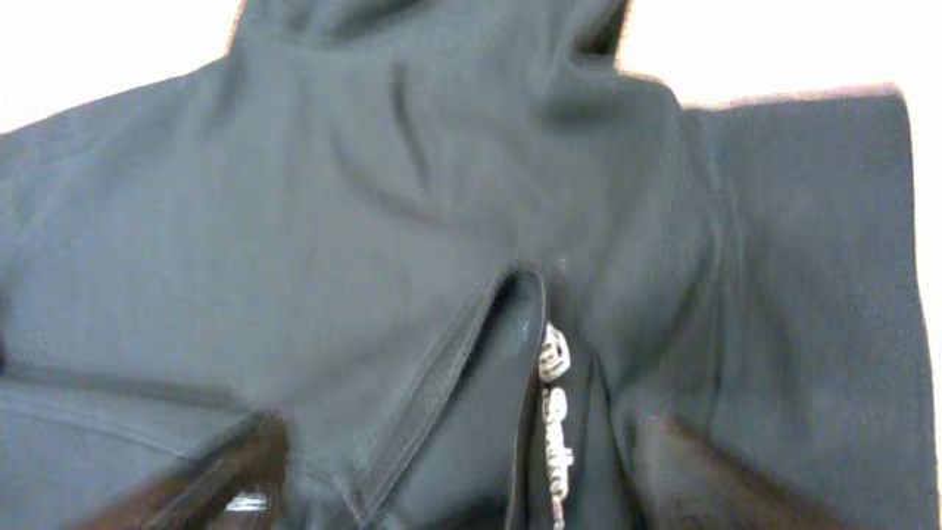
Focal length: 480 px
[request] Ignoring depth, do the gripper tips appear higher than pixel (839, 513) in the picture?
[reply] Yes.
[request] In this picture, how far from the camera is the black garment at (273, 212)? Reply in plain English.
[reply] About 239 mm from the camera.
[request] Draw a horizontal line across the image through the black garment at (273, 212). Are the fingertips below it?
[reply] Yes.
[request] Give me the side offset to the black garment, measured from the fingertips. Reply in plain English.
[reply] Best guess: 98 mm left.
